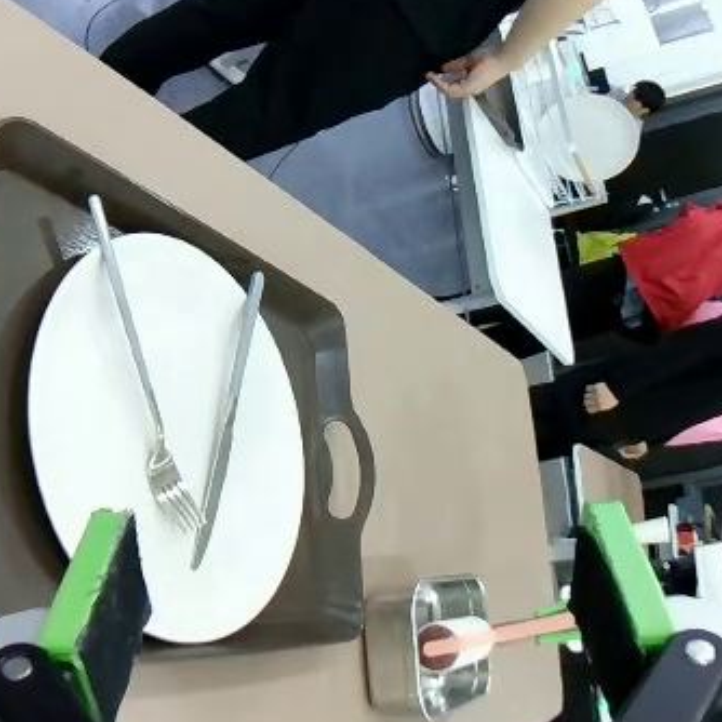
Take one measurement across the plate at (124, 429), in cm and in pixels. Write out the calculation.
Actual span ≈ 25.2 cm
Opposite edges: (120, 236), (210, 639)
Span in pixels = √((210 − 120)² + (639 − 236)²) = 413 px
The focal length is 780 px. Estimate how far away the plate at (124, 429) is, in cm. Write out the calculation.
Distance = focal length × actual span / span in pixels = 780 × 25.2 / 413 = 47.6 cm
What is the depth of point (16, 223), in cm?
41.8
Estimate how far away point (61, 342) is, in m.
0.407
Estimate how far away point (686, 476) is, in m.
3.528
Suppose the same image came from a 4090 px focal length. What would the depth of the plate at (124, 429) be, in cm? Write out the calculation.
Distance = focal length × actual span / span in pixels = 4090 × 25.2 / 413 = 249.6 cm
